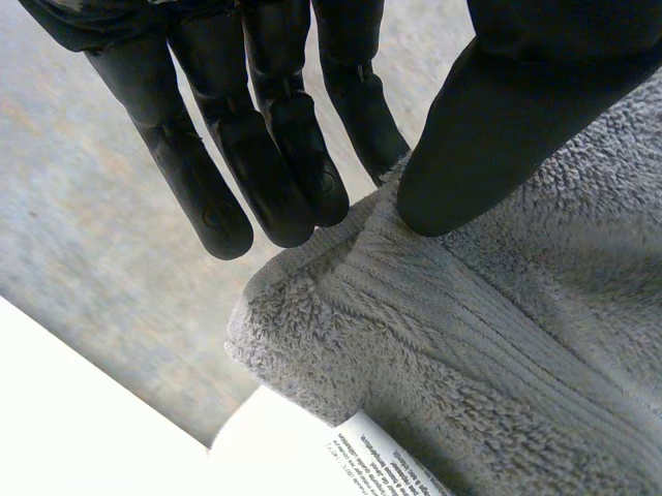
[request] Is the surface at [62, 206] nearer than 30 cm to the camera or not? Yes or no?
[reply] no
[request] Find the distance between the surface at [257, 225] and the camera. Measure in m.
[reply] The camera is 0.712 m from the surface at [257, 225].
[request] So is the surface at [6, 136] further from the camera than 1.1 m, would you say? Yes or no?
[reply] no
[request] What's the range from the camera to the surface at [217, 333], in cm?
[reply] 72.1 cm or so.
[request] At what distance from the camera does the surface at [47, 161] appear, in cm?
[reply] The camera is 61.6 cm from the surface at [47, 161].
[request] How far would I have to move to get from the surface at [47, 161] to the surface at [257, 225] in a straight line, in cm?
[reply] That's roughly 33.3 cm.
